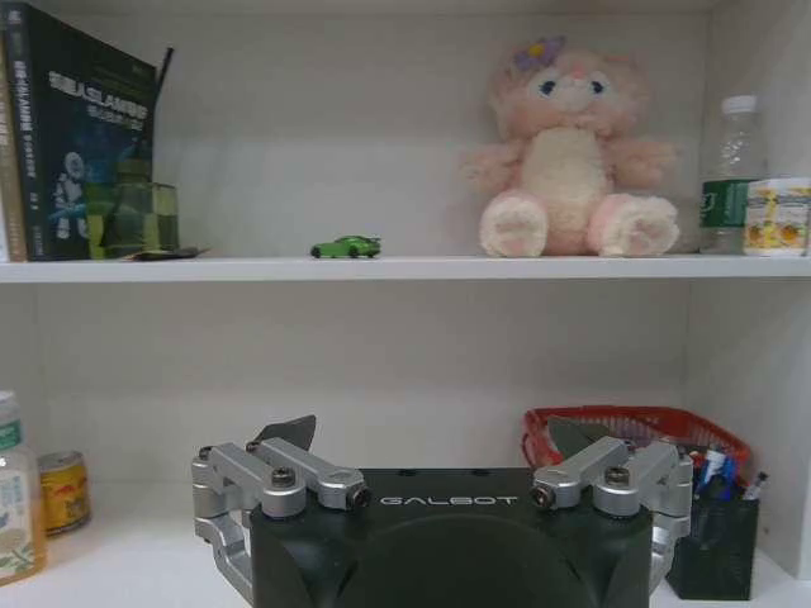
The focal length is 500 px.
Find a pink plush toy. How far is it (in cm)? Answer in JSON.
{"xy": [568, 158], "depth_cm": 57.2}
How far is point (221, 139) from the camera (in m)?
0.69
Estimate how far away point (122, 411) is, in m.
0.74
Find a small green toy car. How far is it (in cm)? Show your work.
Location: (345, 247)
Edge pixels: (313, 247), (380, 247)
Apparent span = 380 - 313 = 67 px
Actual span ~ 7.6 cm
Distance from the camera = focal length * actual span / apparent span = 500 * 7.6 / 67 = 56.7 cm
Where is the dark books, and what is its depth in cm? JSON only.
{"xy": [76, 141], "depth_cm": 56.1}
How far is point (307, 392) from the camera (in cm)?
74.1
